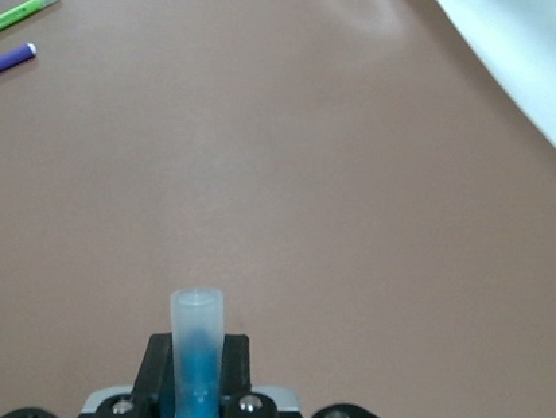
The depth of pixel (436, 134) exceeds that of the blue marker at (197, 387) by 0.36 metres.
Between pixel (175, 370) and pixel (288, 155), the nearer to the camera turns out to be pixel (175, 370).
The camera sees pixel (385, 281) at a depth of 0.39 metres.
The range from the camera to pixel (213, 386) is 0.14 metres.
Pixel (466, 211) and the blue marker at (197, 387) sit about 0.35 metres from each other.
